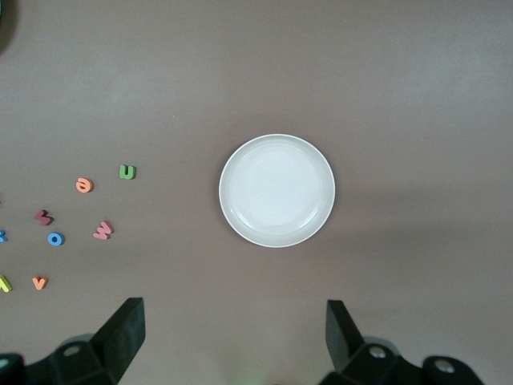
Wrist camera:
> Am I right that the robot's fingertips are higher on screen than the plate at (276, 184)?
no
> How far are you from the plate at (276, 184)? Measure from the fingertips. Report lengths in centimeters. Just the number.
39.2
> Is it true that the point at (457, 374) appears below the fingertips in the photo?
yes
